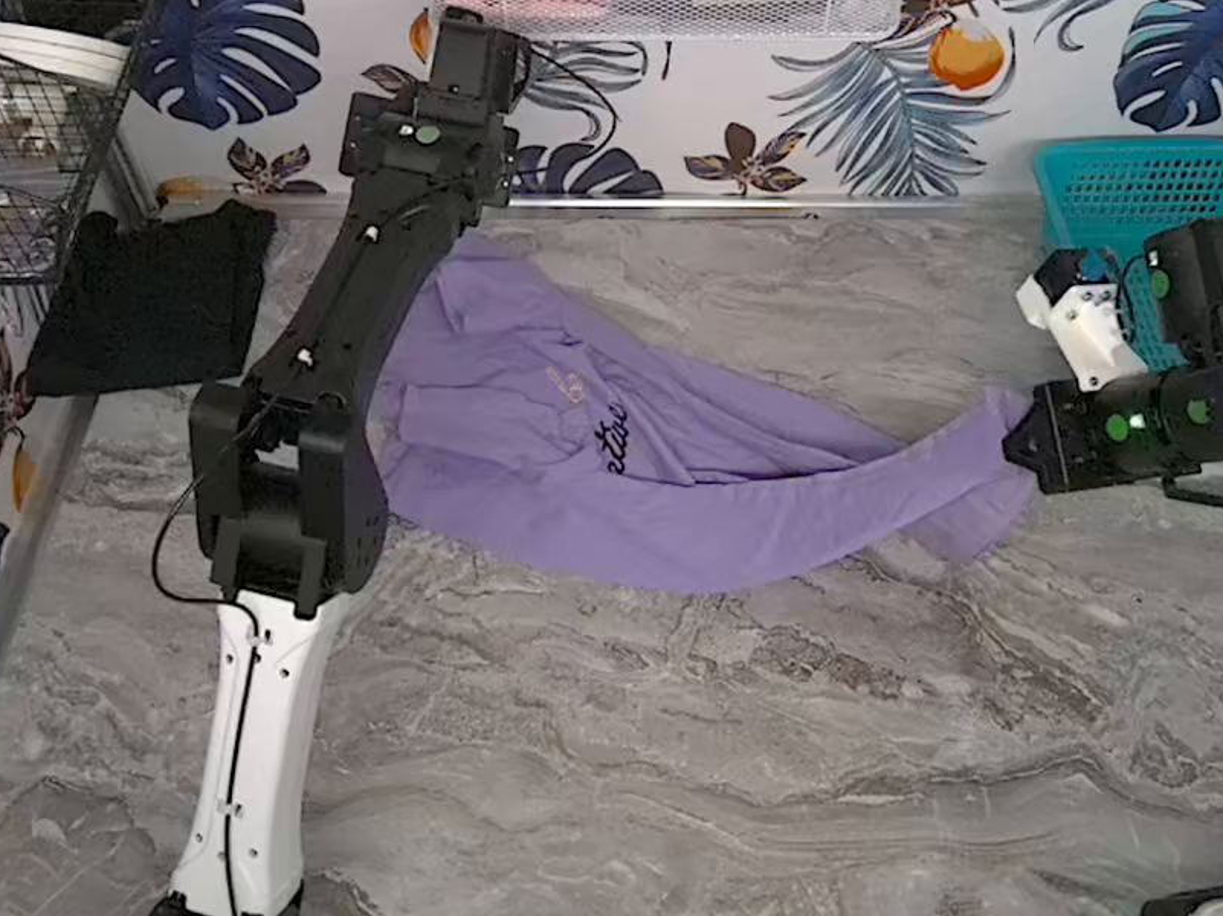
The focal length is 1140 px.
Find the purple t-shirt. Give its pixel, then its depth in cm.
(548, 426), 105.1 cm
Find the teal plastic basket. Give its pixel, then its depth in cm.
(1113, 199), 118.7 cm
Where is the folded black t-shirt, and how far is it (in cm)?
(187, 280), 113.9 cm
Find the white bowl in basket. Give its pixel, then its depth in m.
(60, 58), 0.814 m
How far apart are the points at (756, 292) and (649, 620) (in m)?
0.38
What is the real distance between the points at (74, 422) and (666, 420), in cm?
58.6
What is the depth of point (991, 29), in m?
1.11
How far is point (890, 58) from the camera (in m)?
1.14
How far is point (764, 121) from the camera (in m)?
1.20
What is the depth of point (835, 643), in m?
0.93
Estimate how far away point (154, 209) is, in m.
1.26
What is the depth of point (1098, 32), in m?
1.11
